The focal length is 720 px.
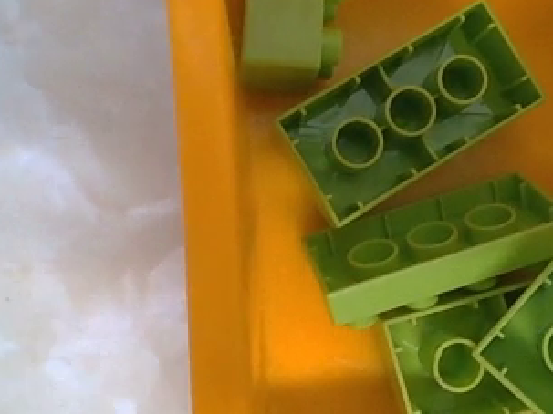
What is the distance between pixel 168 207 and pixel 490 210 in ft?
0.287

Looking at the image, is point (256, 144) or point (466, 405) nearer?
point (466, 405)

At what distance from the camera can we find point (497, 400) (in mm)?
178

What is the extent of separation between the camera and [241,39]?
0.174m

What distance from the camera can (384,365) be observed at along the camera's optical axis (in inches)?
7.86

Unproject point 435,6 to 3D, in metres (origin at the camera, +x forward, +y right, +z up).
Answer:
(0.204, 0.046, 0.058)

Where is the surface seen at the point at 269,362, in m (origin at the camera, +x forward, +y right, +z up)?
(0.199, -0.002, -0.042)

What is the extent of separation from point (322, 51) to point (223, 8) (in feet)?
0.167

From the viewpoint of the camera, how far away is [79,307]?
20.1 centimetres

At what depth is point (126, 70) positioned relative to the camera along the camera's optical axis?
204mm

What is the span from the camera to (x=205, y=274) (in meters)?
0.125

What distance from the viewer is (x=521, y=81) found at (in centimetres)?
18.3

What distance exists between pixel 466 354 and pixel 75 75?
131mm

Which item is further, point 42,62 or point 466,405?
point 42,62

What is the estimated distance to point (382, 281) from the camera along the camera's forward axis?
0.555ft

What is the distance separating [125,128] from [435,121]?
8.6cm

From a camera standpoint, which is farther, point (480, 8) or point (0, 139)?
point (0, 139)

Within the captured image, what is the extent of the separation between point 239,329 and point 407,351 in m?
0.071

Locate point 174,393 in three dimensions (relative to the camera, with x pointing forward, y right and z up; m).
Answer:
(0.201, -0.028, -0.051)

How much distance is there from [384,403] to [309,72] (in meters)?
0.093

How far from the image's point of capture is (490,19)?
0.182 m
